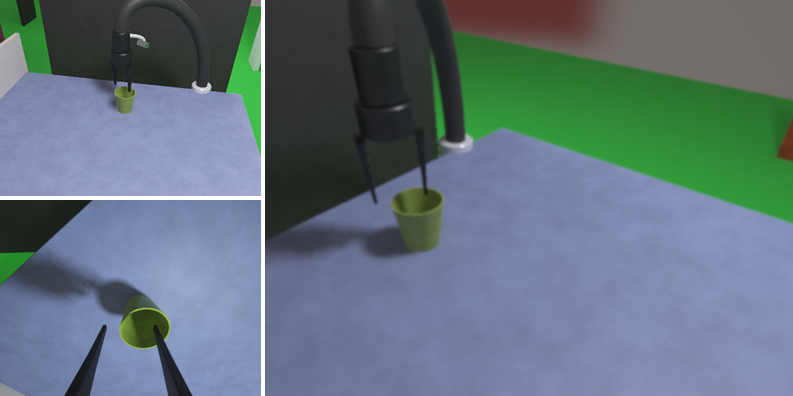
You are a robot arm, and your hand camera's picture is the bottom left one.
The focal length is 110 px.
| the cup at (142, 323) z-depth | 25 cm |
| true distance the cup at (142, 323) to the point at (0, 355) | 44 cm |
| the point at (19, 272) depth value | 23 cm |
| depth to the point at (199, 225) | 20 cm |
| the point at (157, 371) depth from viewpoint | 37 cm |
